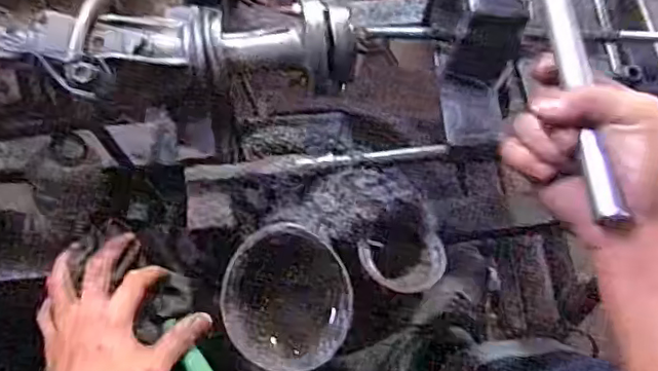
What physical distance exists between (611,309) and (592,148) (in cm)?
9.5

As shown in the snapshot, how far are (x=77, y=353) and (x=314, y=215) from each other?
0.229 m

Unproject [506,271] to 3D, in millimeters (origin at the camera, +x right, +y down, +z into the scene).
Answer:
(262, 127, 871)

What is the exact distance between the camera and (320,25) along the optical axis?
20.43 inches

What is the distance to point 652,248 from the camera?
0.327 meters

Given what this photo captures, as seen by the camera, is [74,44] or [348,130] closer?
[74,44]

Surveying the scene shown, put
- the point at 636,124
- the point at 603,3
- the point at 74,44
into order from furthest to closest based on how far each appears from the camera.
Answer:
the point at 603,3 > the point at 74,44 > the point at 636,124

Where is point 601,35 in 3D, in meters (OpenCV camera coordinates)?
(0.320, -0.176, 0.697)

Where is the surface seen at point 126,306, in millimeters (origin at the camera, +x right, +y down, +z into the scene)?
(-174, 104, 510)

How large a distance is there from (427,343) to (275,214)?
1.453 ft

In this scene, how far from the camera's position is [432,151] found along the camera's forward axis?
554 mm

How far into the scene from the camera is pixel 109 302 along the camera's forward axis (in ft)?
1.666

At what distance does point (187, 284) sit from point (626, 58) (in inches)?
20.90

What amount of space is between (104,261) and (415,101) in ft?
1.299

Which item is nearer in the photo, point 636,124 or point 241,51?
point 636,124

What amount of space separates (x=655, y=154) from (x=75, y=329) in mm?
443

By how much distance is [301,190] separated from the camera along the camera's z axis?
0.550m

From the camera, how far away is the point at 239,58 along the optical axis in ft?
1.748

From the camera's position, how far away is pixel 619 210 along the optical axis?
324 mm

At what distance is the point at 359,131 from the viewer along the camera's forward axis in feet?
2.308

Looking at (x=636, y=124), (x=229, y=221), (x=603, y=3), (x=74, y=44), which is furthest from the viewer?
(x=603, y=3)

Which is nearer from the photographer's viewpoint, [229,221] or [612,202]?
[612,202]

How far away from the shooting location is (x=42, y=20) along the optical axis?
499 mm
